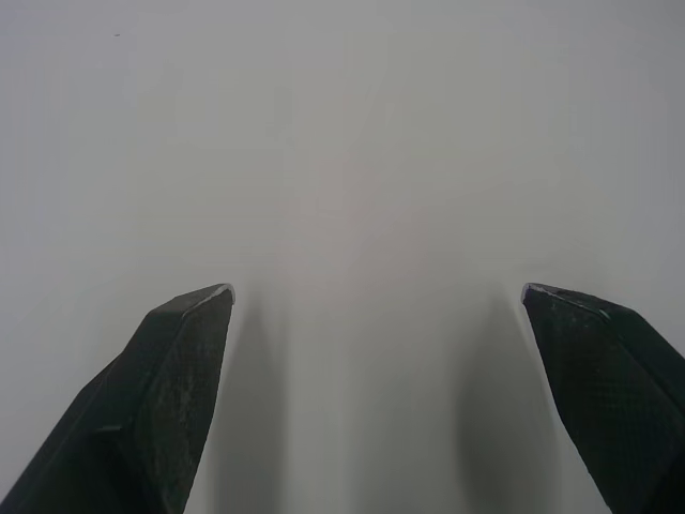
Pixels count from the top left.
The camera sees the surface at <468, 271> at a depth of 11 centimetres.
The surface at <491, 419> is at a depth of 10 centimetres.
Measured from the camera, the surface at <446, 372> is 10 centimetres away.
